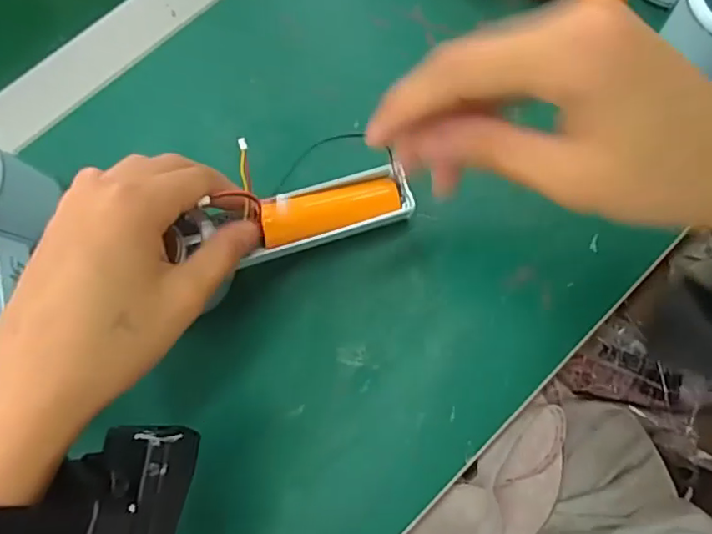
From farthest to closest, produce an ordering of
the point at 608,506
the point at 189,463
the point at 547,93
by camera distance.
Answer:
1. the point at 608,506
2. the point at 189,463
3. the point at 547,93

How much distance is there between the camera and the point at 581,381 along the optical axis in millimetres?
456

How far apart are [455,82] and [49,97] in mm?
286

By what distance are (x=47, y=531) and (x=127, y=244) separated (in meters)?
0.10

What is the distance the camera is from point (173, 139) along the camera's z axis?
339 millimetres

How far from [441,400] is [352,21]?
0.768 ft

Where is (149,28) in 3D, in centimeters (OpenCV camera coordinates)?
(-12.5, -14.8, 34.5)

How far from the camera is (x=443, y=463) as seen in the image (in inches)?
10.91

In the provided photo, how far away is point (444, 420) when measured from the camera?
282 millimetres

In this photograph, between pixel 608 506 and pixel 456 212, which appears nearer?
pixel 456 212

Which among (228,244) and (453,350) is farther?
(453,350)

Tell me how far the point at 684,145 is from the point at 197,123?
276 mm

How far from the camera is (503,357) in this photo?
28.5cm

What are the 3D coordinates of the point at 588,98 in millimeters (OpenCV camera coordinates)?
(63, -46, 140)

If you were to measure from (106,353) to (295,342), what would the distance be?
11.4 centimetres

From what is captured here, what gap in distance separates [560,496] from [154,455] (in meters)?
0.32

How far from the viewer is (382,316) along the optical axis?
0.30 metres

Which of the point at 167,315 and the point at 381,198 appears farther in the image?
the point at 381,198

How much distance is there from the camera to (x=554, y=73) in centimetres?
13.9

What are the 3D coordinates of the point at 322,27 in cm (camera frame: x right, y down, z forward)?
(-2.0, -15.2, 34.0)

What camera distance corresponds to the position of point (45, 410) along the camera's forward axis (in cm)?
19.6

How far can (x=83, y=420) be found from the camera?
20.6cm

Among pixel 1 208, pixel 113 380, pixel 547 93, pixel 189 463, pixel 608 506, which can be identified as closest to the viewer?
pixel 547 93
